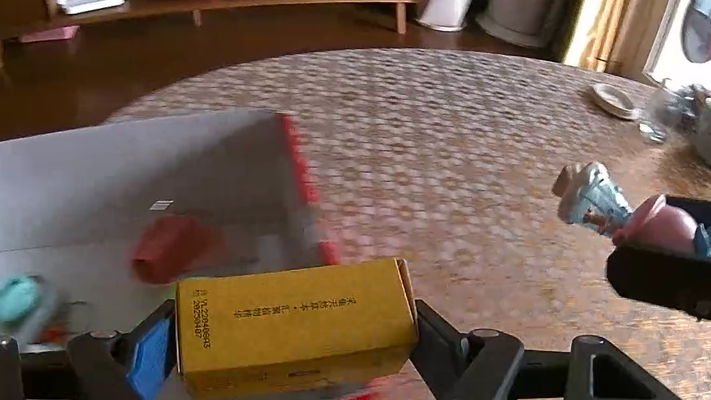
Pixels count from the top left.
Suppose the camera faces due south. Is the red toy near (x=178, y=247) on the east or west side of the teal toy near (x=11, y=299)?
(1) west (2) east

1

One statement says the red toy near (x=178, y=247) is right of the image centre; another says it is left. Which should be accepted, the second or the first?
(1) the second (2) the first

1

